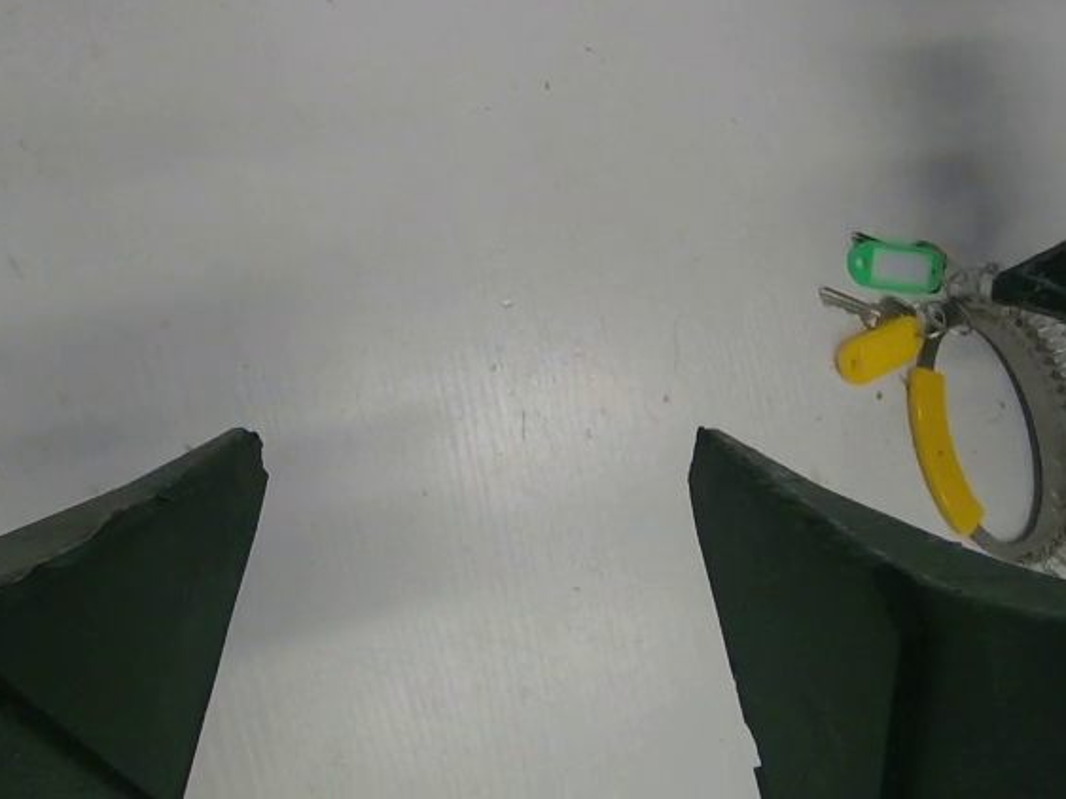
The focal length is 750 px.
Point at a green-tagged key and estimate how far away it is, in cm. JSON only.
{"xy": [879, 264], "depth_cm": 34.8}
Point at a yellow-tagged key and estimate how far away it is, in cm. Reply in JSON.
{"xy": [883, 349], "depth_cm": 34.3}
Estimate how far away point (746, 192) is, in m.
0.337
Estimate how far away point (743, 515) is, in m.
0.118
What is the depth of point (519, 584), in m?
0.298
